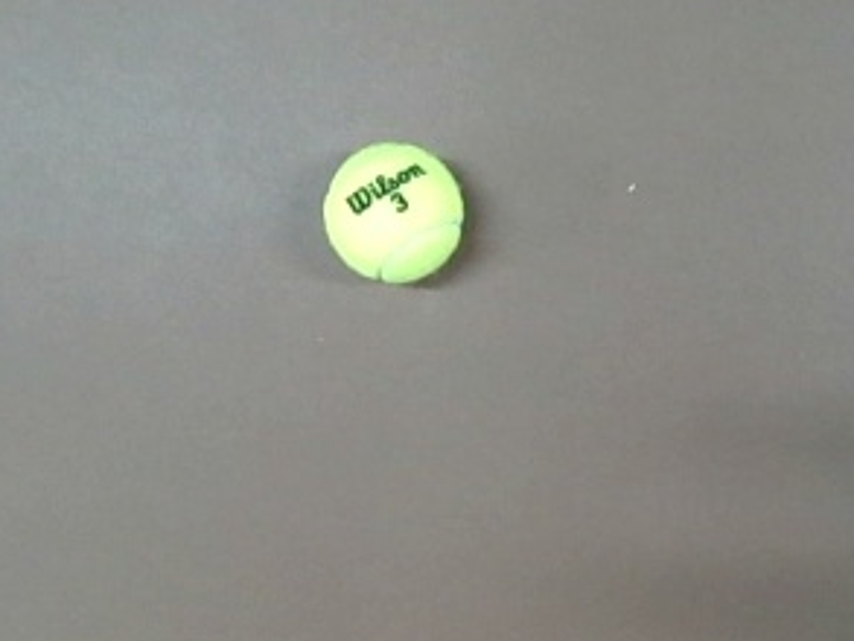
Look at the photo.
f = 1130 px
Operator: Set the gripper width for the tennis ball at pixel (392, 199): how wide is it?
A) 2 centimetres B) 4 centimetres C) 7 centimetres D) 12 centimetres
Robot: C)
